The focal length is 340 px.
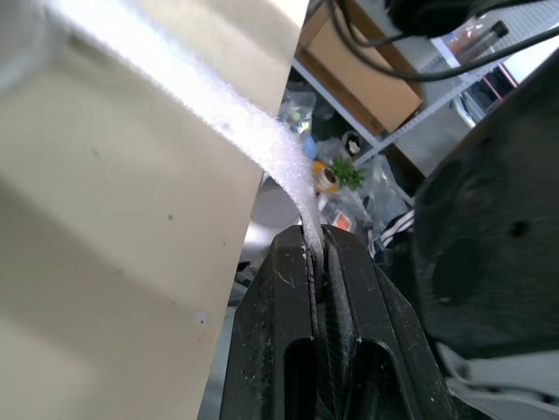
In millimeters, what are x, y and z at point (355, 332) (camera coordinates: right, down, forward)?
(13, 21, 61)

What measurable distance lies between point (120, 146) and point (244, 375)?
0.364 ft

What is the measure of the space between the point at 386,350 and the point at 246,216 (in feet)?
0.379

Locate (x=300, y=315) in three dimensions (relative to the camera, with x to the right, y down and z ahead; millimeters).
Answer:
(4, 19, 63)

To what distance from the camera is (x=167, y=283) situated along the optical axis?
0.124m

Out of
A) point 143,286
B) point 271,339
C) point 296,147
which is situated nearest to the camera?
point 271,339

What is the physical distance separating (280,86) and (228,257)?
0.141 m

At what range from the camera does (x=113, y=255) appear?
116 millimetres

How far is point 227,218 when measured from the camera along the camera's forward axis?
0.518ft

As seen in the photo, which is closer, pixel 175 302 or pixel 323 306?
pixel 323 306

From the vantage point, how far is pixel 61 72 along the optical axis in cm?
12.9

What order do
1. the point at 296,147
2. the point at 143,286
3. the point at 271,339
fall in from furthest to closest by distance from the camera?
the point at 143,286 > the point at 296,147 > the point at 271,339

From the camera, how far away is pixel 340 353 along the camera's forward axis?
0.209ft

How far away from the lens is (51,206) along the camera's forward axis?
110 mm

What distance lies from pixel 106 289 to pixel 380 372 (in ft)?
0.294

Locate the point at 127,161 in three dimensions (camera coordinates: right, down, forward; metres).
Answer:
(-0.061, -0.020, 0.135)

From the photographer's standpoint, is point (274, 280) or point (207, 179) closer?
point (274, 280)

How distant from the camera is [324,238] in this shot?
0.084 metres

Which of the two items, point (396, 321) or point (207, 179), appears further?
point (207, 179)

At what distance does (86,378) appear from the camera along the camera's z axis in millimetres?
97

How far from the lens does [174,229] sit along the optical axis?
5.36 inches

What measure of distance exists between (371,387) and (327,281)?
0.077ft
